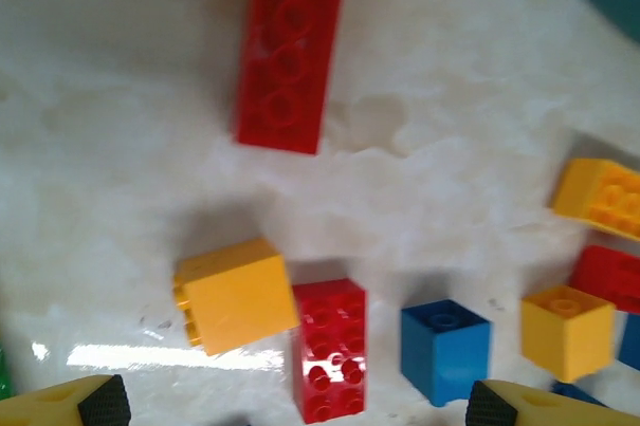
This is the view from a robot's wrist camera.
### Tapping the blue lego at (443, 337) on its left side as the camera sees it: will that move the blue lego at (443, 337) away from the yellow lego at (232, 290)?
Yes

### If a reach ended at the yellow lego at (232, 290) instead of the blue lego at (443, 337), which way must the arm go to fix it, right or left?
Right

### If the two objects were actually the same size, which would look bigger in the image, the yellow lego at (232, 290) or the blue brick at (629, 353)?
The yellow lego

